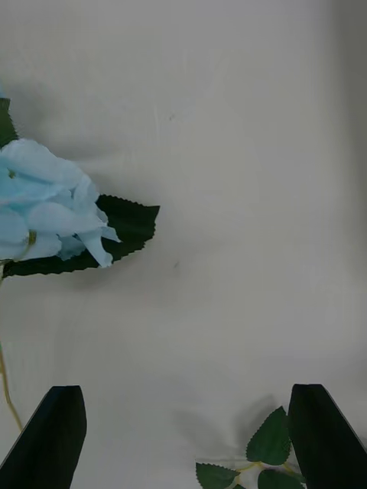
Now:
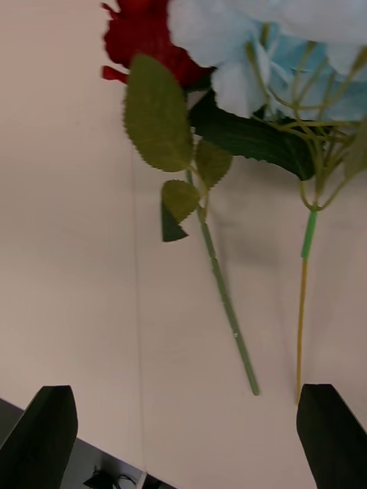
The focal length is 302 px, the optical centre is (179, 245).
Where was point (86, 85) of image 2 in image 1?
out of view
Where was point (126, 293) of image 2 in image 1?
out of view
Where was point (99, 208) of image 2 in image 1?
out of view
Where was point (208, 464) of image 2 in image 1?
out of view
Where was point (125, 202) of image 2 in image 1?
out of view
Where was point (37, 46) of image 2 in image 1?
out of view
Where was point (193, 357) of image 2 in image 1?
out of view
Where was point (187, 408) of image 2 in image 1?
out of view
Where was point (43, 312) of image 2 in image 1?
out of view
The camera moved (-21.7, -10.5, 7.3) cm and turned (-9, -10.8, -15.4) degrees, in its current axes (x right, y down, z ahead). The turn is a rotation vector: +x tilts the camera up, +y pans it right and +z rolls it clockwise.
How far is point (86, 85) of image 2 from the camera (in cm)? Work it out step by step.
Match in image 1: out of view, so can't triangulate
Estimated depth ≈ 25.6 cm
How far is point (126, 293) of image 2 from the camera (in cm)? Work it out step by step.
Match in image 1: out of view, so can't triangulate
Estimated depth ≈ 29.8 cm
